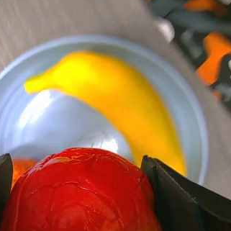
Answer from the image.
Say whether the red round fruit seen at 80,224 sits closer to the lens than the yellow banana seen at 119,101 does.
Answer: Yep.
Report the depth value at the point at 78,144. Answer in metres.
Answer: 0.256 m.
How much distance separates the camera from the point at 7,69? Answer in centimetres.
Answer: 21.7 cm.
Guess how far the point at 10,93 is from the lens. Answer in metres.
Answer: 0.236 m.
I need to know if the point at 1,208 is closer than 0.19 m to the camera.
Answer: Yep.
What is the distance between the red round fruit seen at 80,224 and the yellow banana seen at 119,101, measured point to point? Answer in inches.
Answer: 4.9 in.
